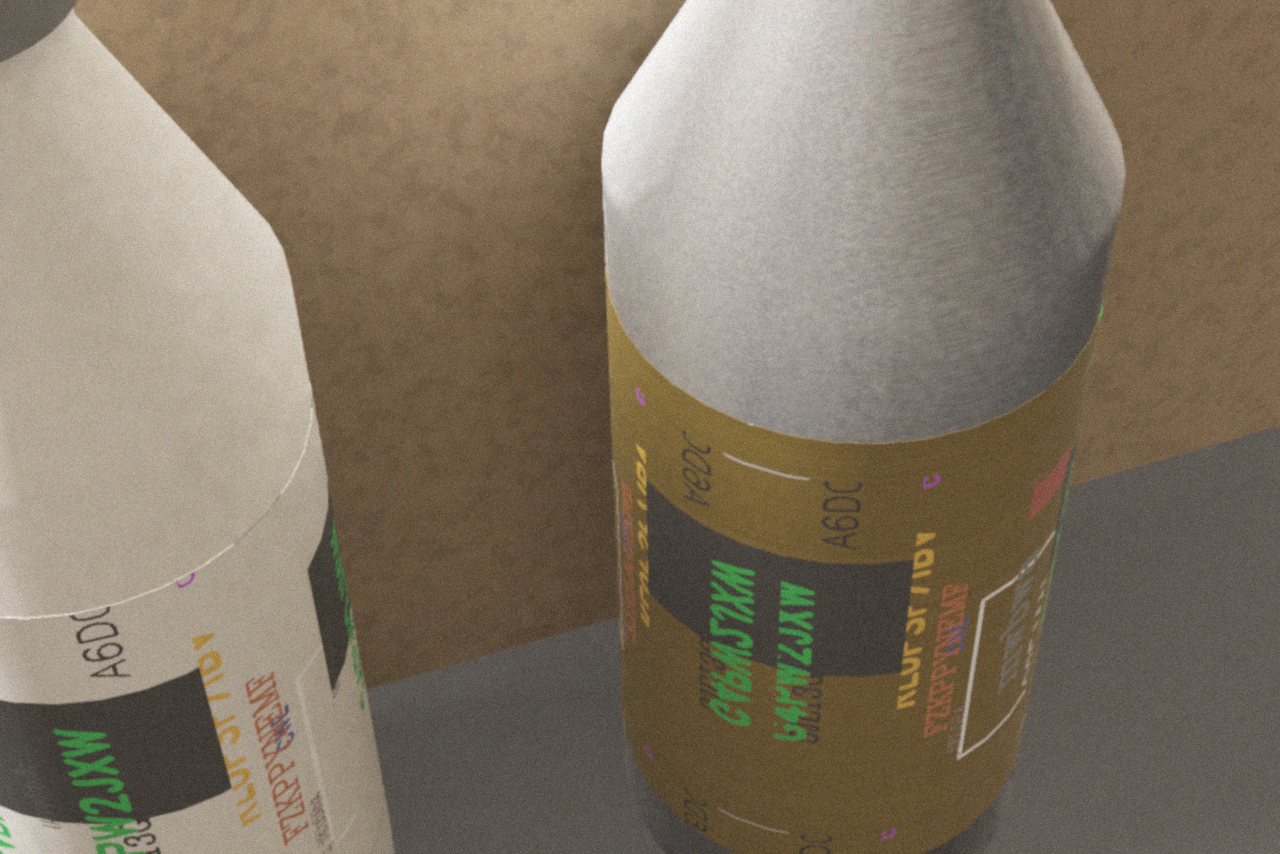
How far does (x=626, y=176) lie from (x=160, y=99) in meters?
0.064

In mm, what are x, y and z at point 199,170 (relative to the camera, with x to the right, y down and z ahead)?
(-50, -29, 248)

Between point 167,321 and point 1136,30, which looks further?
point 1136,30

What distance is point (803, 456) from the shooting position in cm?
27.4

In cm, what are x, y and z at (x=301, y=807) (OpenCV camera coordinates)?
(-4.7, 5.2, 30.0)

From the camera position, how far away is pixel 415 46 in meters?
0.294

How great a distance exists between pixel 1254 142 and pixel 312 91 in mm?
164

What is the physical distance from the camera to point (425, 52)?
0.295 meters

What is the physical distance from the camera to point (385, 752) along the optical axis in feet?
1.239

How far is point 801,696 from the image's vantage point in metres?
0.310

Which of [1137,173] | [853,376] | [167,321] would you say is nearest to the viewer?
[167,321]

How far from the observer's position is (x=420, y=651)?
1.261 feet

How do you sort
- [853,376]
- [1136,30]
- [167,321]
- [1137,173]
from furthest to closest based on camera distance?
[1137,173] → [1136,30] → [853,376] → [167,321]

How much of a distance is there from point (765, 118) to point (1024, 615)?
0.098 m

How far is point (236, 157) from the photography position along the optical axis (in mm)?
296

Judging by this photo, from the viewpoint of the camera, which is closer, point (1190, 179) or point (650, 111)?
point (650, 111)

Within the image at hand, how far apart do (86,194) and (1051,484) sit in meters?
0.136

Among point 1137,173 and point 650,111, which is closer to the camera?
point 650,111

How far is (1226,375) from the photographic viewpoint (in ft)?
1.342

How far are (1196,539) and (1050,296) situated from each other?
0.159 m

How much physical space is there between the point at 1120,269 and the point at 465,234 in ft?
0.401

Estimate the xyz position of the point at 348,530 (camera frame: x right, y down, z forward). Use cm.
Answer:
(-4.8, 1.7, 35.6)

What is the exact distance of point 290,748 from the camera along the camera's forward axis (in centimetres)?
29.1
